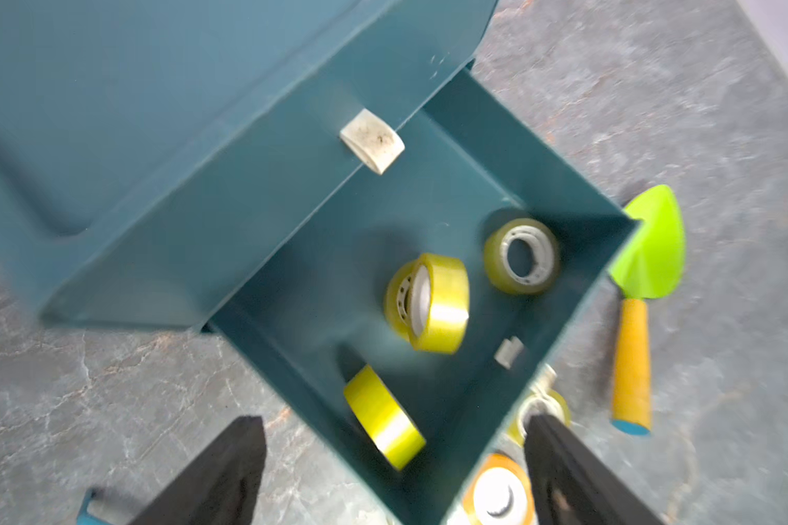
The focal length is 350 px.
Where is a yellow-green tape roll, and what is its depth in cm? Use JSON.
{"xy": [379, 412], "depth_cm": 15.8}
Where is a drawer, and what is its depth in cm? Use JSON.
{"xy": [476, 172], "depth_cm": 24.7}
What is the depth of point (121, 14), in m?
0.089
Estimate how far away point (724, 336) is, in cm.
31.5
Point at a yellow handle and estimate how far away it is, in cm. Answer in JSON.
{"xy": [632, 371], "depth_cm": 27.1}
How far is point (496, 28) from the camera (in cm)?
38.3
